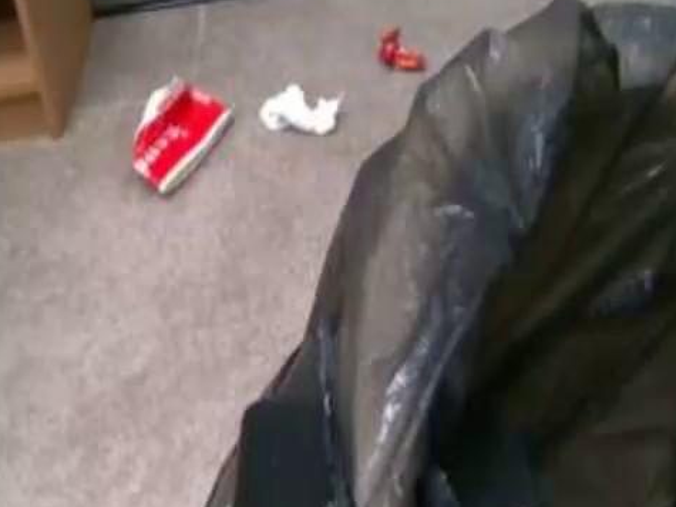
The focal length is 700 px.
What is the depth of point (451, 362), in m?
0.121
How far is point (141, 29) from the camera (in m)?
1.218
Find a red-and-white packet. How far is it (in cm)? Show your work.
Location: (180, 133)
Edge pixels: (138, 175), (205, 92)
Span in the image = sqrt((205 - 138)^2 + (175 - 92)^2) = 107 px
Real span: about 14.9 cm
Distance = focal length * real span / span in the image = 700 * 14.9 / 107 = 97.5 cm
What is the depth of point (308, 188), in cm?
90.0
